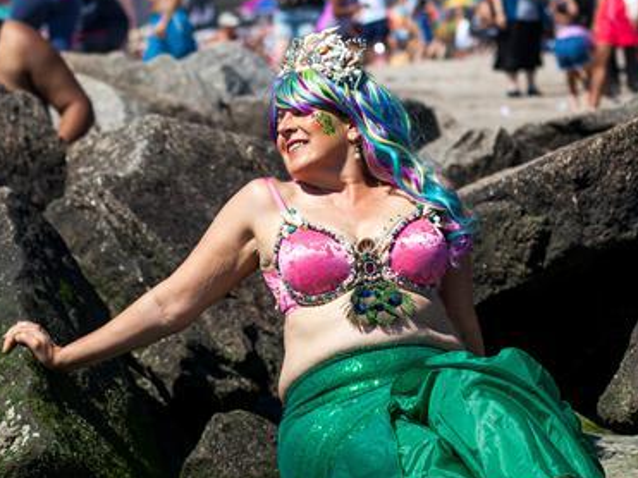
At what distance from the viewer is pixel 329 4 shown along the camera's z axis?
12.7m

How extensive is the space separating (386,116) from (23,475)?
1.43 m

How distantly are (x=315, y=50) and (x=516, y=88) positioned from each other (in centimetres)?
1115

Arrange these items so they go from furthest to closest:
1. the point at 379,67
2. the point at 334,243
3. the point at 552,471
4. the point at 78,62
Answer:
the point at 379,67
the point at 78,62
the point at 334,243
the point at 552,471

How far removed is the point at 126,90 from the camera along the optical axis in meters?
9.50

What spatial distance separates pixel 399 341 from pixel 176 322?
0.67m

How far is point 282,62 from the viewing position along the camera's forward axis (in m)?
4.63

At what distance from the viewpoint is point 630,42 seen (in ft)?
37.2

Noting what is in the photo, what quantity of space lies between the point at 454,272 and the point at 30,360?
123cm

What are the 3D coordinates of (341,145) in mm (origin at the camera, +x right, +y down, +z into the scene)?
(64, -268, 4422)

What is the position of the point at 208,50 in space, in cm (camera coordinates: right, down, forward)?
(-81, -138, 1137)

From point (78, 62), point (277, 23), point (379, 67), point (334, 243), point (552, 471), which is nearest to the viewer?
point (552, 471)

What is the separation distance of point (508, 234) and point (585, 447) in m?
1.60

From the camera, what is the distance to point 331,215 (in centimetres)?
429

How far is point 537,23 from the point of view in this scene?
14.1m

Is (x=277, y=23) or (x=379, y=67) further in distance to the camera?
(x=379, y=67)

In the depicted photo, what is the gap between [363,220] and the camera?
4.30 m

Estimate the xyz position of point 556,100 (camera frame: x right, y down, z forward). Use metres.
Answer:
(2.28, -1.33, 14.85)

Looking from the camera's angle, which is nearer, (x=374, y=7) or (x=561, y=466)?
(x=561, y=466)

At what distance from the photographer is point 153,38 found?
1254 cm

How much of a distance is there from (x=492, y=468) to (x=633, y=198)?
1797 mm

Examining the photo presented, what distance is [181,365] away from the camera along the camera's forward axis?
5303 mm

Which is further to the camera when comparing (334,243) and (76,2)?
(76,2)
